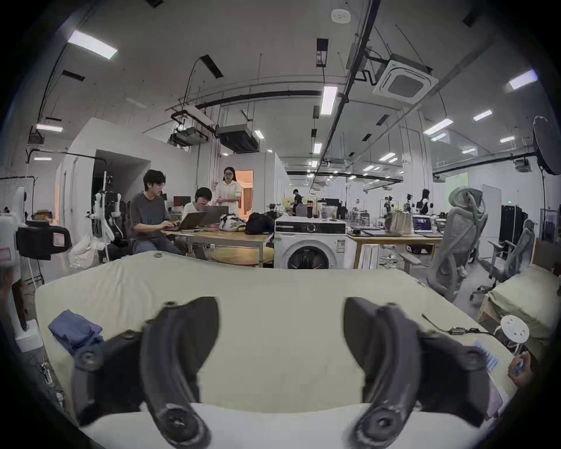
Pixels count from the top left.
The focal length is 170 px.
### From the camera's point of view, which is nearer: pixel <304, 327> or pixel <282, 191>?
Pixel <304, 327>

### From the camera's point of view, which is nearer: pixel <173, 135> or pixel <360, 119>?
Pixel <173, 135>

### From the camera's point of view, which is nearer: pixel <265, 81> or pixel <365, 154>?
Pixel <265, 81>

